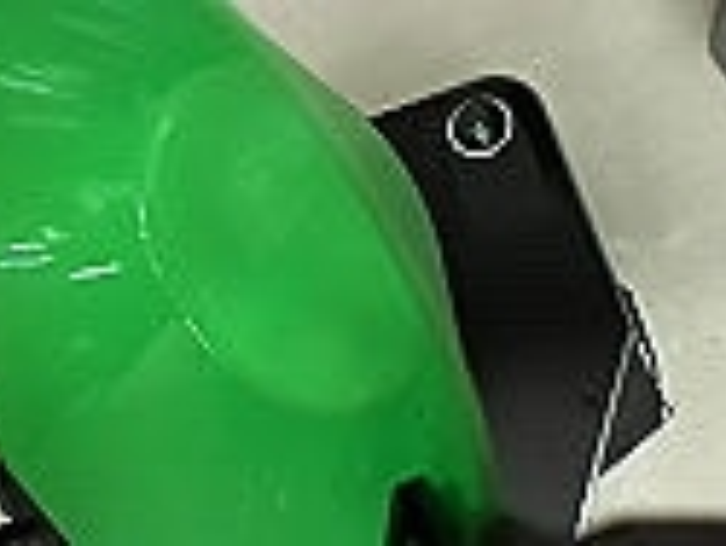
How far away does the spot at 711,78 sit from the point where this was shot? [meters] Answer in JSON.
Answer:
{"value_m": 0.698}
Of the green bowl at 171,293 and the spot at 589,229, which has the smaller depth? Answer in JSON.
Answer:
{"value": "green bowl at 171,293"}
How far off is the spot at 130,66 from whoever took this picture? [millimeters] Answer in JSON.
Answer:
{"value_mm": 180}
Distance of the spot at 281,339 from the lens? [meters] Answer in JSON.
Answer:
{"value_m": 0.185}
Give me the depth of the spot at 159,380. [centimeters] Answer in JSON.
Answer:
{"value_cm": 19.5}
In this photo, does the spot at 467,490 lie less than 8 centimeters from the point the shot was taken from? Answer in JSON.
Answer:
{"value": false}
